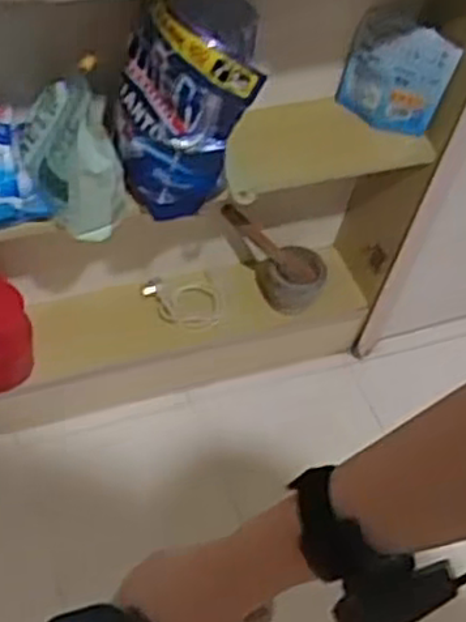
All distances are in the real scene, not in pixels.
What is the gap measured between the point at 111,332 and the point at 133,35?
547mm

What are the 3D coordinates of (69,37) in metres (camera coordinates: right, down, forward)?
(-0.174, -0.289, 0.912)

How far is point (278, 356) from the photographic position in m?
1.490

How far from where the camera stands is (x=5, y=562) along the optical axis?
4.218 feet

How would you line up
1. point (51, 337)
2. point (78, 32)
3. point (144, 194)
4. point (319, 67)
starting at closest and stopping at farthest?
point (78, 32), point (144, 194), point (319, 67), point (51, 337)

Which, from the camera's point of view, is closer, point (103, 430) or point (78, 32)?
point (78, 32)

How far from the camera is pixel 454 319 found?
160.9cm

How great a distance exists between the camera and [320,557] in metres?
0.498

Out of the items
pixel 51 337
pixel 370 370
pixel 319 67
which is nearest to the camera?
pixel 319 67

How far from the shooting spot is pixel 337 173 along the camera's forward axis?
117.8 centimetres

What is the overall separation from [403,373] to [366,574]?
1.092m

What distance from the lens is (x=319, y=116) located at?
1217 mm

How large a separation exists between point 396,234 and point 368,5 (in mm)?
367

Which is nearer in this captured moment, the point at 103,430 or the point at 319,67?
the point at 319,67

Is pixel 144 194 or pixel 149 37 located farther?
pixel 144 194

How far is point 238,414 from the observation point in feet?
4.841

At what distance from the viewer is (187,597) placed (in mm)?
509

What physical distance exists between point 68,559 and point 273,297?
52.5 cm

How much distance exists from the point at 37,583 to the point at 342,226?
29.74 inches

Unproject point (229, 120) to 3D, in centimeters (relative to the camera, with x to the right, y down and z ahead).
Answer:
(-0.6, -20.5, 94.7)

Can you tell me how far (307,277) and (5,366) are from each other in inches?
19.92

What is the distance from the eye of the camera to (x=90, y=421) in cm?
140.7

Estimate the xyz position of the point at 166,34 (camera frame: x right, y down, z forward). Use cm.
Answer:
(-6.9, -28.0, 88.4)
